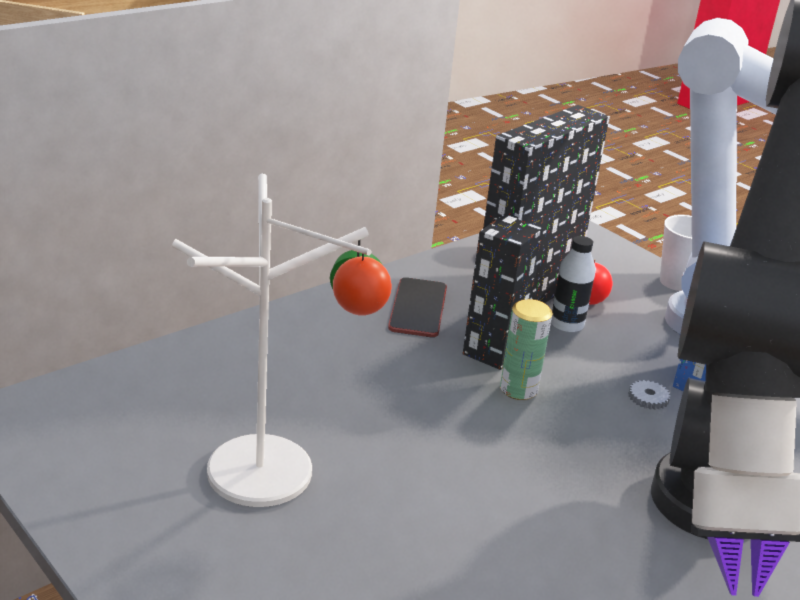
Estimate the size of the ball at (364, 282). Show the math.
Actual size ≈ 5.5 cm
Opposite edges: (341, 306), (382, 265)
Apparent size = sqrt((382 - 341)^2 + (306 - 265)^2) = 58 px
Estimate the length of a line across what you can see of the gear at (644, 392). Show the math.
Actual size ≈ 5.5 cm
Opposite edges: (629, 389), (669, 399)
Apparent size = sqrt((669 - 629)^2 + (399 - 389)^2) = 41 px
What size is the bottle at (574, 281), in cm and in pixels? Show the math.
Actual size ≈ 14.8 cm
Opposite edges: (565, 330), (584, 236)
Apparent size = sqrt((584 - 565)^2 + (330 - 236)^2) = 96 px
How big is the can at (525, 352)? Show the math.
Actual size ≈ 14.0 cm
Opposite edges: (517, 399), (534, 300)
Apparent size = sqrt((534 - 517)^2 + (399 - 300)^2) = 100 px
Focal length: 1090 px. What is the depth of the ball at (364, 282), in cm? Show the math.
Depth = focal length * actual size / apparent size = 1090 * 5.5 / 58 = 103.4 cm
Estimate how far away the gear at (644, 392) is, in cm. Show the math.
Depth = focal length * actual size / apparent size = 1090 * 5.5 / 41 = 146.2 cm
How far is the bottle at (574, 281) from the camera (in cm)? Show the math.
Depth = focal length * actual size / apparent size = 1090 * 14.8 / 96 = 168.0 cm
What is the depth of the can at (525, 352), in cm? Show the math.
Depth = focal length * actual size / apparent size = 1090 * 14.0 / 100 = 152.6 cm
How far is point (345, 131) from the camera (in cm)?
208.5
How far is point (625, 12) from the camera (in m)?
4.93
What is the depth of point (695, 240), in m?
1.63
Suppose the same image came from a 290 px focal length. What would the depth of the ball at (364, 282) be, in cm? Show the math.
Depth = focal length * actual size / apparent size = 290 * 5.5 / 58 = 27.5 cm
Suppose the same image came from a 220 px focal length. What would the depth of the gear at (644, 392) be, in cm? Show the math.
Depth = focal length * actual size / apparent size = 220 * 5.5 / 41 = 29.5 cm
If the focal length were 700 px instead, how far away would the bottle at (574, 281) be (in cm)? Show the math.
Depth = focal length * actual size / apparent size = 700 * 14.8 / 96 = 107.9 cm
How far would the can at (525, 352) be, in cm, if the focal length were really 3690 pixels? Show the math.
Depth = focal length * actual size / apparent size = 3690 * 14.0 / 100 = 516.6 cm
